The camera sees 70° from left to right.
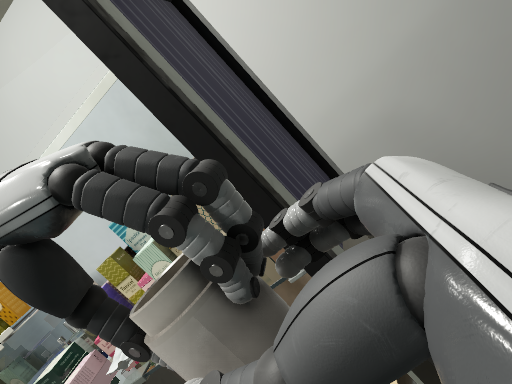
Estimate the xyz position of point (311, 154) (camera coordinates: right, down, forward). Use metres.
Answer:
(0.116, -0.078, 0.769)

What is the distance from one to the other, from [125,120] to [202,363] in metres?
0.785

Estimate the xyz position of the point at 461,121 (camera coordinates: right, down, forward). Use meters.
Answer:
(0.848, -0.291, 1.522)

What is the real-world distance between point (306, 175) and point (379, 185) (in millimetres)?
535

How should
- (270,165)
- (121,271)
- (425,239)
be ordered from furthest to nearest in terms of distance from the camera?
(121,271) → (270,165) → (425,239)

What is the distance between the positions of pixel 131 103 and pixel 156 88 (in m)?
0.522

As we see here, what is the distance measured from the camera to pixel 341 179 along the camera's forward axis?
0.152 meters

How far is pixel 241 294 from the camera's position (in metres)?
0.154

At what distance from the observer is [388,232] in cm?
10.1

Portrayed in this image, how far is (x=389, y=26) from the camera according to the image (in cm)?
143.8

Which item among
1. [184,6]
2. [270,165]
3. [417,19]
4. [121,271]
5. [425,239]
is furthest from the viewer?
[417,19]

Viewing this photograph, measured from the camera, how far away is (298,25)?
1486mm

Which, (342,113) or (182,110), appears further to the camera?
(342,113)

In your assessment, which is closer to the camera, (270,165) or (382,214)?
(382,214)

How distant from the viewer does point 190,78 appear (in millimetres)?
500

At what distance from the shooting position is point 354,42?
1477 mm

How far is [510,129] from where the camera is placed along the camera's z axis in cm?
150.4

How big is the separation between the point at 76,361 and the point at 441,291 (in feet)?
3.119

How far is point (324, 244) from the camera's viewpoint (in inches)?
7.56

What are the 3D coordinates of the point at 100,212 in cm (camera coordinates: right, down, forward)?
(-6.1, 0.8, 14.5)

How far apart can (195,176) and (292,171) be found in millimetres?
446

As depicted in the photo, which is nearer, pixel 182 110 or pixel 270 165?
pixel 182 110

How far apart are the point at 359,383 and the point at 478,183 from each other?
5.7cm
